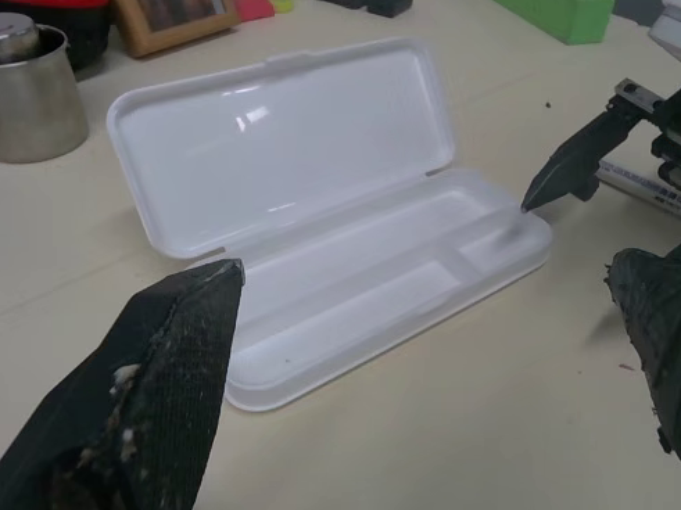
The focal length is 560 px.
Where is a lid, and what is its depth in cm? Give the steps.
Pixel: (239, 155)
Edge pixels: (264, 64), (301, 223)
Span in the image = √((301 − 264)² + (223 − 64)²) = 163 px
Physical span ≈ 9.4 cm
Depth = focal length × physical span ÷ span in the image = 560 × 9.4 ÷ 163 = 32.3 cm
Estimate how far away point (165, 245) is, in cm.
28.7
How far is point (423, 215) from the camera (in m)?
0.346
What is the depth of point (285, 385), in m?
0.234
